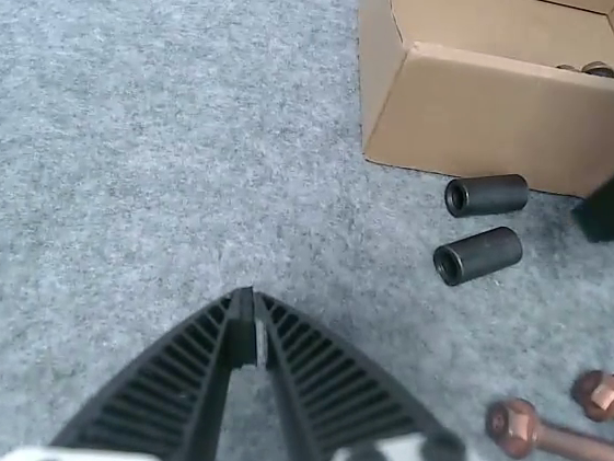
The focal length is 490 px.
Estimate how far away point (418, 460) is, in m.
0.072
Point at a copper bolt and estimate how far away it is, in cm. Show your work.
Position in the image: (600, 392)
Edge pixels: (601, 421), (613, 374)
Size in pixels = √((613 - 601)² + (421 - 374)²) = 49 px
True size ≈ 1.8 cm
Depth = focal length · true size / size in pixels = 490 · 1.8 / 49 = 18.0 cm
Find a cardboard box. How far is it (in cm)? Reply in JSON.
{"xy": [466, 34], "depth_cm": 32.2}
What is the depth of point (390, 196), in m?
0.238
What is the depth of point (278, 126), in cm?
25.2
